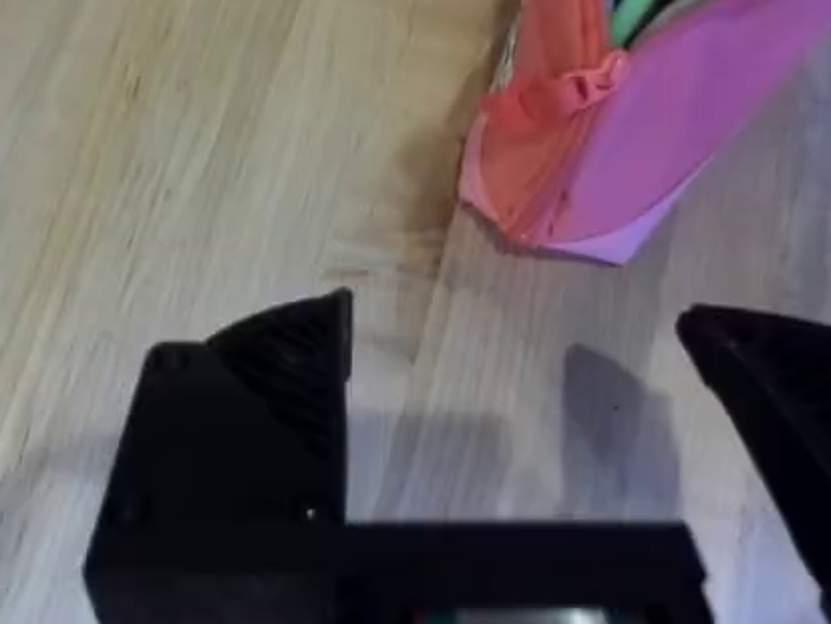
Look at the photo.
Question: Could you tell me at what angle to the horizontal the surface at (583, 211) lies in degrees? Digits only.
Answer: 66

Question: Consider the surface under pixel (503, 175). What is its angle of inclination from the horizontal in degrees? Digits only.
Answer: 77

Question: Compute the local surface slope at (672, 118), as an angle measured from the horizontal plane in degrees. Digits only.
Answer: 60

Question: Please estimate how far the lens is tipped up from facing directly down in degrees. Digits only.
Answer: 14

